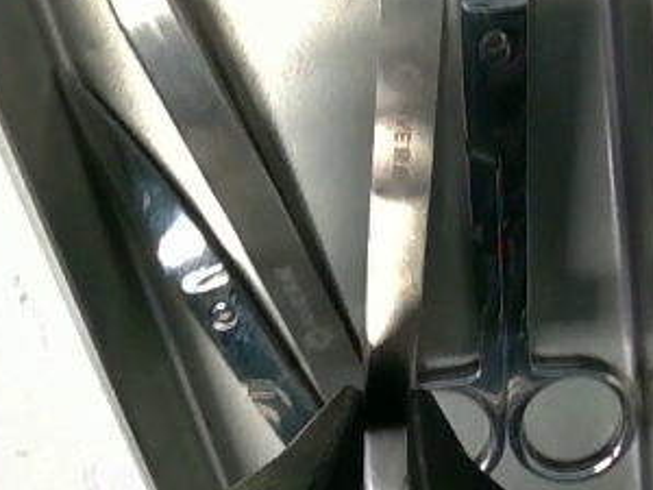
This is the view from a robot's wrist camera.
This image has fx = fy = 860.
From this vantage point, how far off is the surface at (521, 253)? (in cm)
roughly 15.1 cm

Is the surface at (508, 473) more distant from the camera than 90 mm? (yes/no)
yes

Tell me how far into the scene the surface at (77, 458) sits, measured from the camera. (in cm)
roughly 18.0 cm

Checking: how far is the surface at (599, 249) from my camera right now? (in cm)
roughly 14.9 cm

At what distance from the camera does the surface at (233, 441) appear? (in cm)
roughly 17.2 cm

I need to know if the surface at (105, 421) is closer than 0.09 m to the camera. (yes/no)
no

